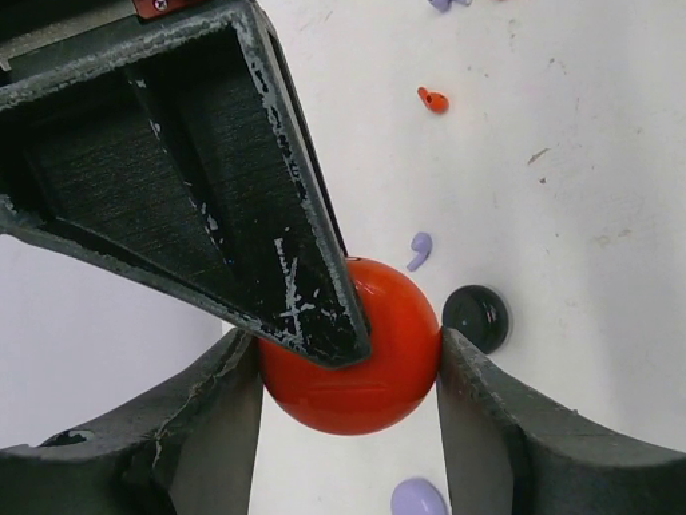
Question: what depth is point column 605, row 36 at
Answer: 11.6 inches

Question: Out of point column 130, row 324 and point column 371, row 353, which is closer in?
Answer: Point column 371, row 353

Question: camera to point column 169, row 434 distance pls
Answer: 3.0 inches

